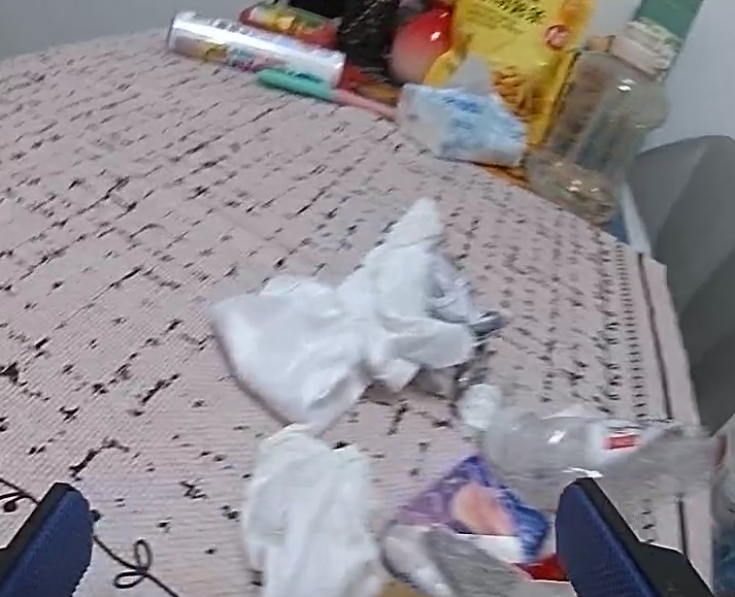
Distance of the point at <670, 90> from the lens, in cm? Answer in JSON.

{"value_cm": 100.0}

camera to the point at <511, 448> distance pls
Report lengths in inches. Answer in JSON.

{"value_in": 11.4}

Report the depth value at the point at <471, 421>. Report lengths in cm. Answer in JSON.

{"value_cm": 33.3}

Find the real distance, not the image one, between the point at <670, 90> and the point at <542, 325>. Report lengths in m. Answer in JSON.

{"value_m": 0.792}

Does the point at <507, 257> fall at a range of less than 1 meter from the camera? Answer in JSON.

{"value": true}

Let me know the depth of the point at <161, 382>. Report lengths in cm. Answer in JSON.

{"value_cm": 27.6}

